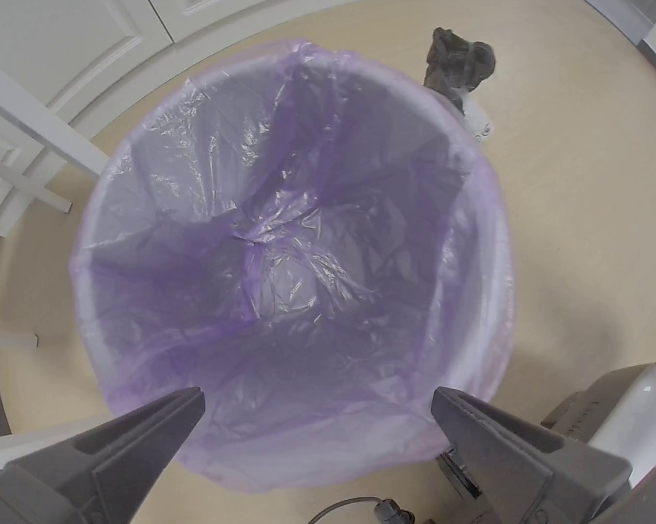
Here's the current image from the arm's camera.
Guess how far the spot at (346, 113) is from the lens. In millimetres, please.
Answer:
161
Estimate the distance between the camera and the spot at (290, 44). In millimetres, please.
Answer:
135
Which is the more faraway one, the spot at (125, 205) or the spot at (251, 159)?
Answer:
spot at (251, 159)
